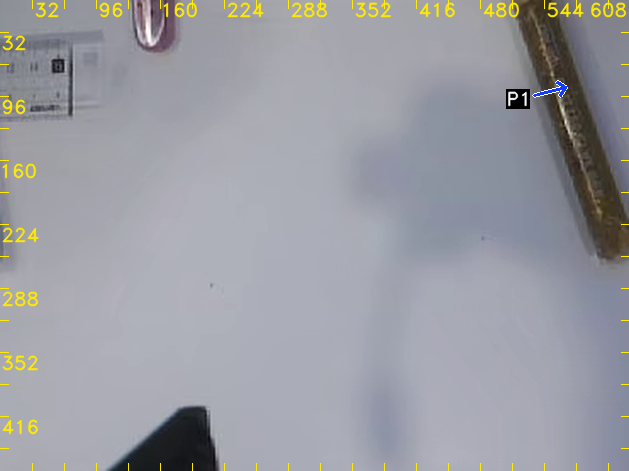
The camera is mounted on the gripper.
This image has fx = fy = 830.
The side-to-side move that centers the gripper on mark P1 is 2.1 inches to the right.
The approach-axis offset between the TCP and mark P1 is 7.6 inches.
